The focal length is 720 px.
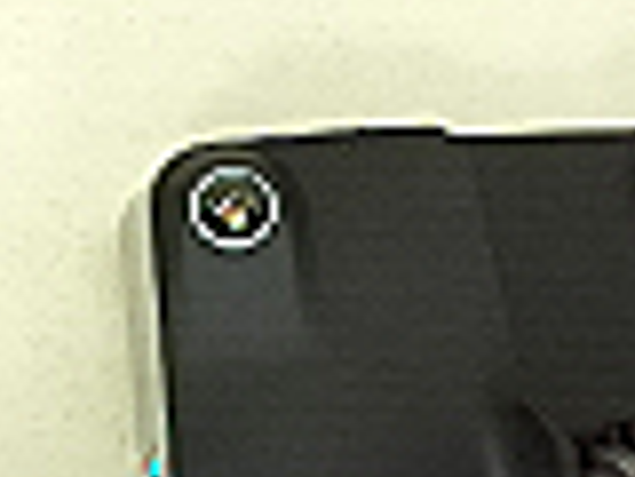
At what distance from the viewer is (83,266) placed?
755 millimetres

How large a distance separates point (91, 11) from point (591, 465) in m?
0.673

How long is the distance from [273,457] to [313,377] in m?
0.052

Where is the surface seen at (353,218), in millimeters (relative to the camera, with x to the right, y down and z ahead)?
(25, -13, 482)

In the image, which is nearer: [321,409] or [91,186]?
[321,409]

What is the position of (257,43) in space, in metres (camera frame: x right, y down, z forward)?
(-0.063, -0.215, 0.822)

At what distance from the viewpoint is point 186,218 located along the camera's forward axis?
46.3cm

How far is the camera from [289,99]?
823 millimetres

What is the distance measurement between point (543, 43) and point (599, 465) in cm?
61.8

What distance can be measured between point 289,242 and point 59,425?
0.375 meters

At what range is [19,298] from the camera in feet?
2.439

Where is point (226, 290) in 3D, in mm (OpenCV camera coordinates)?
(-55, 33, 456)

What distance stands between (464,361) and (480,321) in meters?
0.030

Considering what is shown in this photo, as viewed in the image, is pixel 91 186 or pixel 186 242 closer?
pixel 186 242

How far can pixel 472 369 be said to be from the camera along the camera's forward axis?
1.480 feet

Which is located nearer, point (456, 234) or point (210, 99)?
point (456, 234)

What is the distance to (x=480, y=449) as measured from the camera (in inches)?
16.98

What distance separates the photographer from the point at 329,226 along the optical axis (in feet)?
1.569

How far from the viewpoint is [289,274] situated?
46.4cm

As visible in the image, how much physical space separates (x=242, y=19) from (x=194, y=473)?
0.551m

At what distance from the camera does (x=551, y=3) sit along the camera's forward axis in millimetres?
874
